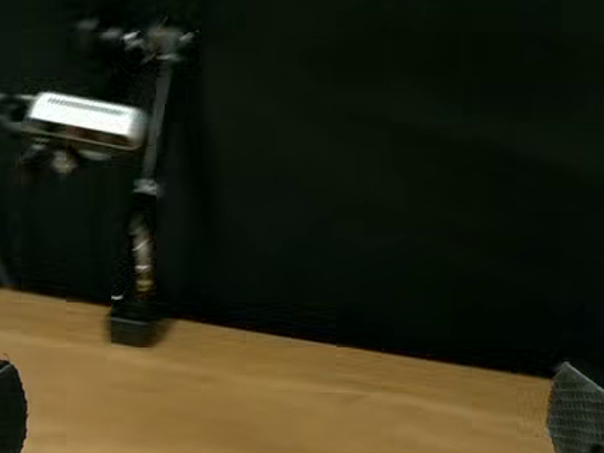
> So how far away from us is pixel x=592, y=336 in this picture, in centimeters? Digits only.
65
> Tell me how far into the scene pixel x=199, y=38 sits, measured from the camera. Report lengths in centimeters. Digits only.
54
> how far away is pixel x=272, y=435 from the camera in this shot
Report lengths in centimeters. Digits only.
50
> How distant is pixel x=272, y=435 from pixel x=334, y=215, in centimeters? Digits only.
24
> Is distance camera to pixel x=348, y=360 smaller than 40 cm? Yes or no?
no
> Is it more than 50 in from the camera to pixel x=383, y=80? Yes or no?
no
